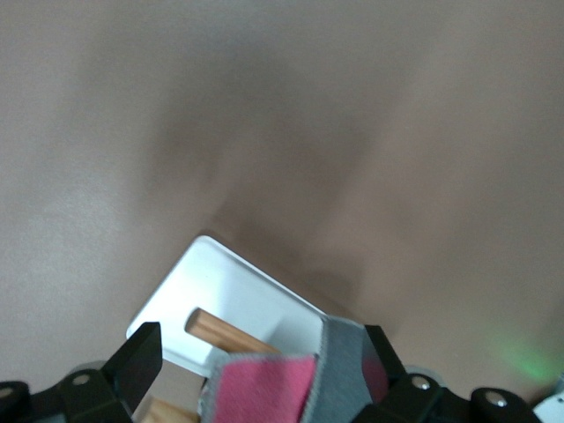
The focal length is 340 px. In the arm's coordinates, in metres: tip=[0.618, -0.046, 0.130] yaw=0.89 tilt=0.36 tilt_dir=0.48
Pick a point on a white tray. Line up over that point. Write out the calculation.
White tray: at (210, 279)
Where the gripper would land: (221, 258)
Offset right in the picture: about -0.011 m
Offset up in the picture: about -0.018 m
Picture right, in the arm's axes = (cos(yaw), sin(yaw)) = (cos(0.89), sin(0.89)) = (0.629, 0.777)
Picture up, in the arm's axes = (-sin(yaw), cos(yaw)) = (-0.777, 0.629)
Move = offset right * picture right + offset up * picture up = -0.011 * (0.629, 0.777) + (-0.018) * (-0.777, 0.629) = (0.007, -0.020) m
New position = tip + move = (0.618, -0.046) + (0.007, -0.020) = (0.625, -0.066) m
Length of the move = sqrt(0.007^2 + (-0.020)^2) = 0.021 m
Lined up before moving (within 0.02 m)? 0.021 >= 0.02, so no
